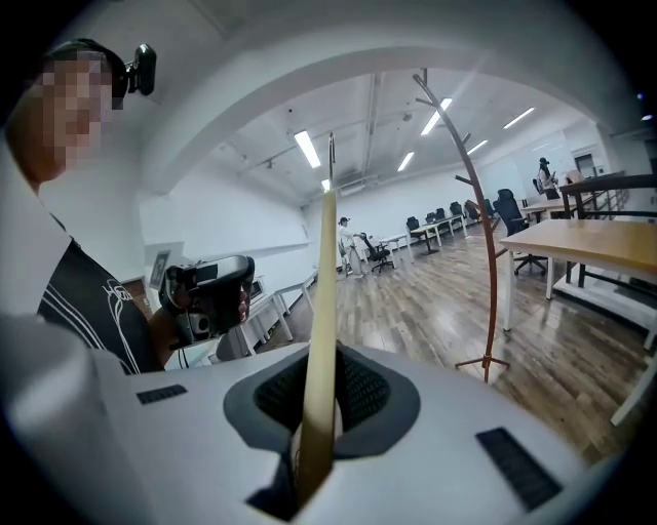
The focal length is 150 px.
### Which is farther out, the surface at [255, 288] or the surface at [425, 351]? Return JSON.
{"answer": "surface at [255, 288]"}

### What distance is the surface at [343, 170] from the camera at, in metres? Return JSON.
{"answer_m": 4.64}

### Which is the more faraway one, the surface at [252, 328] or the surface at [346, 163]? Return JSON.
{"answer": "surface at [346, 163]"}

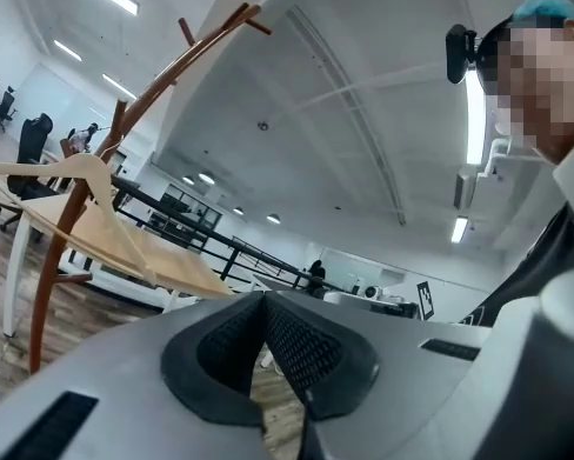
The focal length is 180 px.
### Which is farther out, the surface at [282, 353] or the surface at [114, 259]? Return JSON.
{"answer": "surface at [114, 259]"}

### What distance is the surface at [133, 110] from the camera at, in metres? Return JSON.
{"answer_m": 0.21}

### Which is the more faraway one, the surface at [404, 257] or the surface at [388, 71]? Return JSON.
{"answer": "surface at [404, 257]"}

